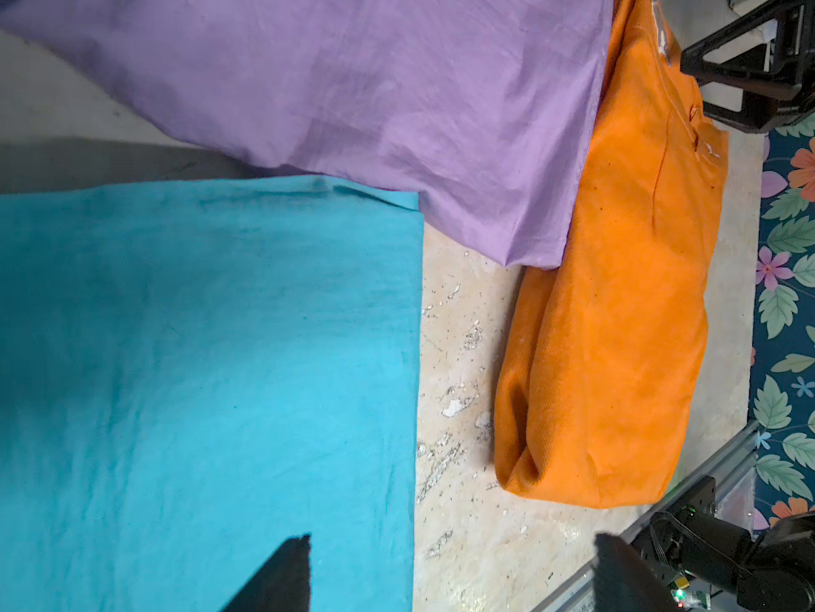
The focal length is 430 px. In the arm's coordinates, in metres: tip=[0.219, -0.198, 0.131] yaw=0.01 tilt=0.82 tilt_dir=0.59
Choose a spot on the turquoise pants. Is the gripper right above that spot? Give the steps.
Turquoise pants: at (133, 361)
Going straight down, the gripper lands at: (298, 441)
Offset right in the image ≈ -0.051 m
Offset up in the image ≈ 0.036 m
Image right, in the arm's axes = (cos(yaw), sin(yaw)) = (cos(0.01), sin(0.01)) = (1.000, 0.010)
Image up, in the arm's axes = (-sin(yaw), cos(yaw)) = (-0.010, 1.000)
Move = offset right * image right + offset up * image up = -0.051 * (1.000, 0.010) + 0.036 * (-0.010, 1.000) = (-0.051, 0.035) m
Target = tip + move = (0.219, -0.198) + (-0.051, 0.035) = (0.168, -0.163) m
Distance to move = sqrt((-0.051)^2 + 0.035^2) = 0.062 m
Lined up (within 0.02 m)? 0.062 >= 0.02, so no
